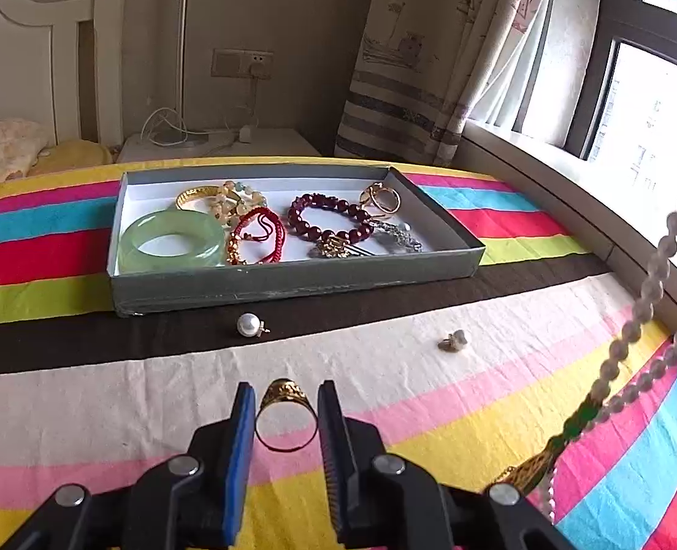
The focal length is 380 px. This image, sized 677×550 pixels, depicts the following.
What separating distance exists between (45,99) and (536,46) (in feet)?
4.046

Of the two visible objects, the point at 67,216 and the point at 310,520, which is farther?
the point at 67,216

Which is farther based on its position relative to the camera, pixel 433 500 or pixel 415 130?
pixel 415 130

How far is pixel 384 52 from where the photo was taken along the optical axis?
0.777 metres

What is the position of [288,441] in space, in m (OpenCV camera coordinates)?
(-0.022, 0.079, 0.166)

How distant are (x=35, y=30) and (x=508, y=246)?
3.784 feet

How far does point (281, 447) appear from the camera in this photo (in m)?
0.163

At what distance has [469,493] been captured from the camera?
0.073 metres

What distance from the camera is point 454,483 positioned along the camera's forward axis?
6.43 inches

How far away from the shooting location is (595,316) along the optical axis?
0.326m

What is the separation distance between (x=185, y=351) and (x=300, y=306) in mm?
81

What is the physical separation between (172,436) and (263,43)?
3.536ft

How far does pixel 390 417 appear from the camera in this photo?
190 mm

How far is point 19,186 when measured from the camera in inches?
12.38

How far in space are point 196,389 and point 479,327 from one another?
0.661ft

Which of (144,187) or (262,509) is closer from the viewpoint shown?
(262,509)

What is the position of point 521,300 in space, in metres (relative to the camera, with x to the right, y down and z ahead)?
(0.167, 0.020, 0.314)

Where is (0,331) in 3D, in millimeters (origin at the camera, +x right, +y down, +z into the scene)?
(-212, 32, 165)

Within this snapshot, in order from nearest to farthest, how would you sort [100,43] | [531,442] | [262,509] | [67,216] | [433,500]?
[433,500] → [262,509] → [531,442] → [67,216] → [100,43]

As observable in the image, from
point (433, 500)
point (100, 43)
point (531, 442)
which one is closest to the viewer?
point (433, 500)

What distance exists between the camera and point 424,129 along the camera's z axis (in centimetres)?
83.4

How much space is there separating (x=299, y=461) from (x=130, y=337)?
120mm

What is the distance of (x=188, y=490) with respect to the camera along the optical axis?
0.223 ft
